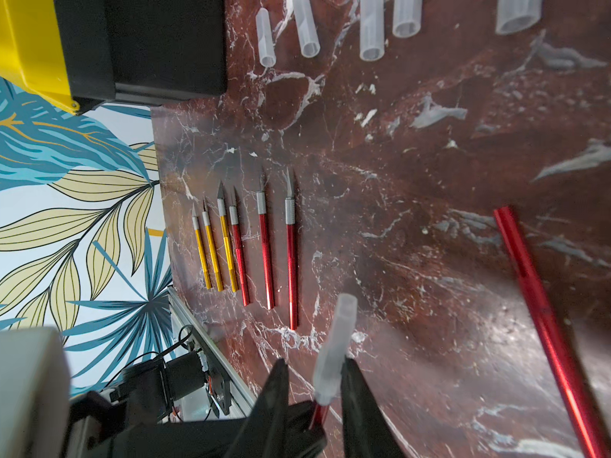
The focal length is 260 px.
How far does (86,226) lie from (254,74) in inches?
23.47

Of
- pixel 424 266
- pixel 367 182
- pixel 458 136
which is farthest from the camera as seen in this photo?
pixel 367 182

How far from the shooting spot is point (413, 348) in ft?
0.50

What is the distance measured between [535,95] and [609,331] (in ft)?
0.28

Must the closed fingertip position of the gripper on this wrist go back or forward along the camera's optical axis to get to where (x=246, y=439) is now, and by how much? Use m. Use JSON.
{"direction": "back", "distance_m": 0.033}

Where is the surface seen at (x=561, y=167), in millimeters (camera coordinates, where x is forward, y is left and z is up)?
(92, -95, 21)

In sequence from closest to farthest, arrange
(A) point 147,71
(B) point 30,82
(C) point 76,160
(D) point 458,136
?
1. (D) point 458,136
2. (B) point 30,82
3. (A) point 147,71
4. (C) point 76,160

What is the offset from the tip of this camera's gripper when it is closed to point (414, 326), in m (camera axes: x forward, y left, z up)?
(0.054, -0.061, -0.004)

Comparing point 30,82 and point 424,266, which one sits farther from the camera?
point 30,82

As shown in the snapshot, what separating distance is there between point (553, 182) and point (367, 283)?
0.349 ft

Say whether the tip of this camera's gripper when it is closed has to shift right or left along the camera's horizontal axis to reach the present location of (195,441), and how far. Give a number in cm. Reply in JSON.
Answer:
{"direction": "left", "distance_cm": 4.8}

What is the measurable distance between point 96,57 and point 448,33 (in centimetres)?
24.6

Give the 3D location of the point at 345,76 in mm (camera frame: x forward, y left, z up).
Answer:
(160, -26, 89)

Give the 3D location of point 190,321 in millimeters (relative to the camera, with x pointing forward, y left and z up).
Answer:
(566, 247, -185)

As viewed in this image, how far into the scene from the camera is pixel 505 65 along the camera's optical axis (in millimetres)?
100

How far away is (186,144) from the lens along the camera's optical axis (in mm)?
421

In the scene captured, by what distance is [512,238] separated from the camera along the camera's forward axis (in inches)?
4.01

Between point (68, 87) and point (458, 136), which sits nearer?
point (458, 136)

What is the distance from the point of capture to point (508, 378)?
11.6cm

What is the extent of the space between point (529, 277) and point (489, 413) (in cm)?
7.1

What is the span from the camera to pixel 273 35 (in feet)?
0.69

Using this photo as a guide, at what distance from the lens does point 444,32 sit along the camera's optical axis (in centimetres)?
11.4

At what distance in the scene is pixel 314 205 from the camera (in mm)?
201

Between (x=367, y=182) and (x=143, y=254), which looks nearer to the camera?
(x=367, y=182)

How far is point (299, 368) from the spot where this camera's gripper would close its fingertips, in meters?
0.18

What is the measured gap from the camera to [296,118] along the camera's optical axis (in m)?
0.20
